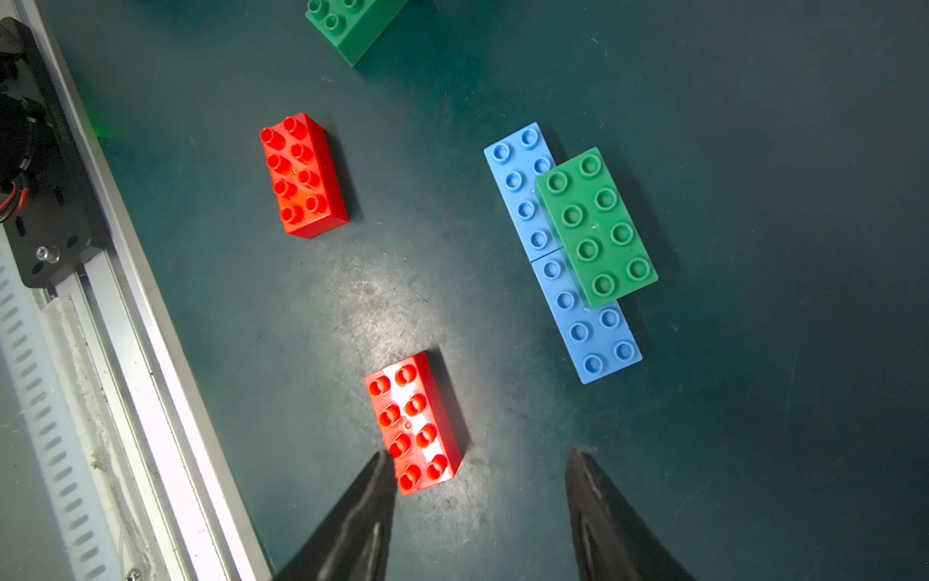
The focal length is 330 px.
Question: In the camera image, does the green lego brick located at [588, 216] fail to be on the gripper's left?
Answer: yes

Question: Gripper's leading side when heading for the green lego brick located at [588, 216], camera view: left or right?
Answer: right

